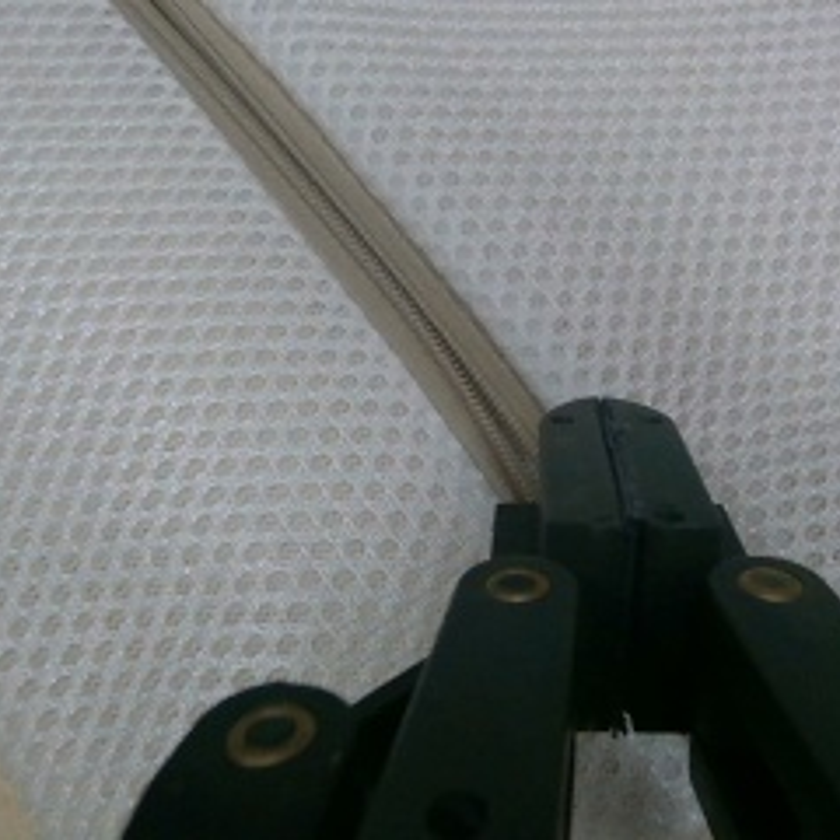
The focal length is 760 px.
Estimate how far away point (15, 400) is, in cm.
11.4
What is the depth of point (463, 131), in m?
0.128
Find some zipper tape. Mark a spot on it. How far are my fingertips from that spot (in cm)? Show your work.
Where the fingertips would meet: pixel (594, 463), depth ≈ 11.2 cm
Zipper tape: pixel (334, 218), depth ≈ 12.4 cm
Ahead = object depth - fingertip depth = 12.4 - 11.2 = 1.2 cm
Right of the fingertips ≈ -4.1 cm
Down from the fingertips ≈ -3.9 cm
Straight-line distance = √(ahead² + right² + down²) = √(1.2² + (-4.1)² + (-3.9)²) = 5.8 cm
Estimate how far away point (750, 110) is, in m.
0.131
